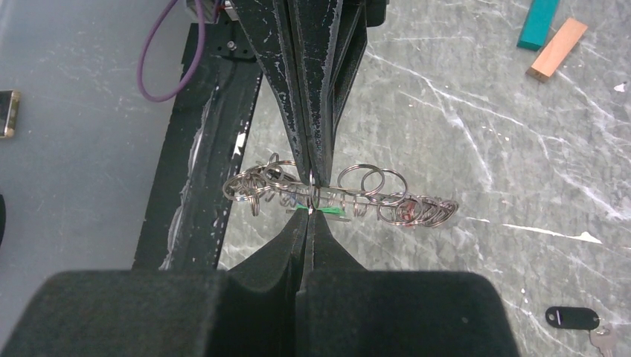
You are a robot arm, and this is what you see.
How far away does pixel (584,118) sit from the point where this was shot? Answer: 370 mm.
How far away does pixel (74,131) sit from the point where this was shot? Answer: 486 mm.
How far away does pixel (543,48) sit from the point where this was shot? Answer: 387 mm.
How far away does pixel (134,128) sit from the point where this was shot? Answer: 467 mm.
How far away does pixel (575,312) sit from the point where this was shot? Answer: 341 mm.
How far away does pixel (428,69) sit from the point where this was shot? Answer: 410 mm.
